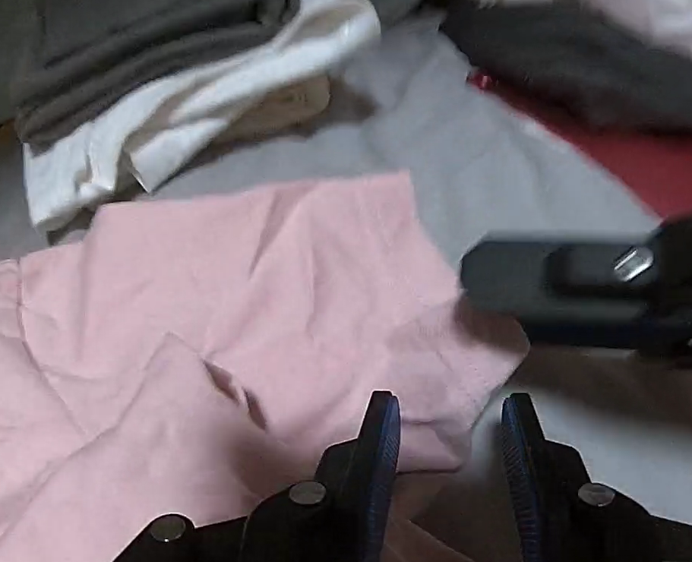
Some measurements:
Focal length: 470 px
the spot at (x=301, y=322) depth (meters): 0.17
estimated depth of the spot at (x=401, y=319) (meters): 0.17
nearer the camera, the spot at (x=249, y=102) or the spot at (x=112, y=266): spot at (x=112, y=266)
